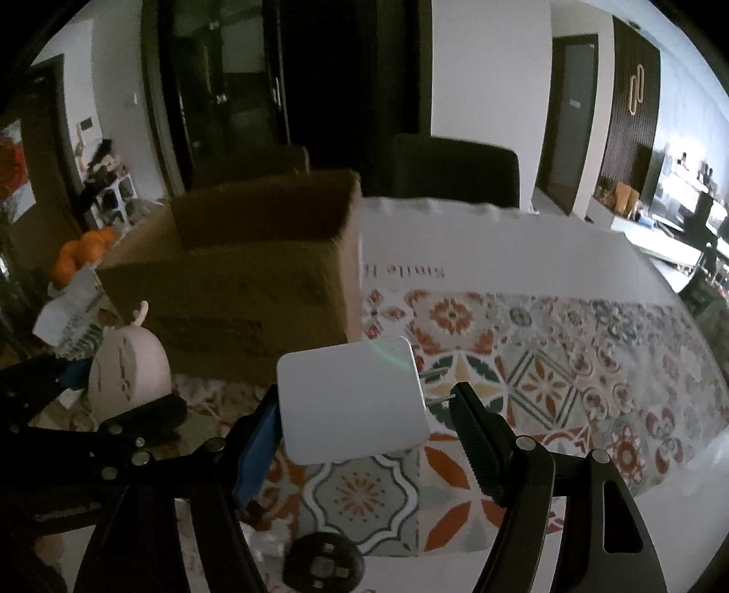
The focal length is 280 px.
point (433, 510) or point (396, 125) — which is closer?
point (433, 510)

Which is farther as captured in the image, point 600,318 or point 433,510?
point 600,318

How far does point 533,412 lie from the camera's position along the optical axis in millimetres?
221

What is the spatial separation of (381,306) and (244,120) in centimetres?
148.3

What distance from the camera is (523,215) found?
50.7 centimetres

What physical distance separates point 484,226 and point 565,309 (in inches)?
8.80

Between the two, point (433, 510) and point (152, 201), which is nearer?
point (433, 510)

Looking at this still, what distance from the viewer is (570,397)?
22.6 centimetres

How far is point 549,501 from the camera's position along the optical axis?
0.045 metres

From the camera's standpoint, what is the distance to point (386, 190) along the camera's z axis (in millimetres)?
723

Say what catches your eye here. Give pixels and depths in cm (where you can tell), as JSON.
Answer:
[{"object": "box", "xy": [237, 283], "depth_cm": 15.7}, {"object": "patterned tablecloth", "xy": [547, 365], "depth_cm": 25.7}, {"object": "clock", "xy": [128, 374]}, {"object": "white square plug adapter", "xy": [351, 397], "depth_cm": 9.4}]

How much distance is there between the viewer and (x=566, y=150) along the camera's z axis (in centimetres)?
210.0

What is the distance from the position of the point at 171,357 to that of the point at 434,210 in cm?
49.2

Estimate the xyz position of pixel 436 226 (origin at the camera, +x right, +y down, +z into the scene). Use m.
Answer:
(0.118, -0.152, 0.464)

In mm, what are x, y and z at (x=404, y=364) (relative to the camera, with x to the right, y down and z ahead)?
(13, 18, 99)

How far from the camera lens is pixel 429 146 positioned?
63.9cm

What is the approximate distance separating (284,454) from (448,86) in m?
1.398

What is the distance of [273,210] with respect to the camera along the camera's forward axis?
0.874ft
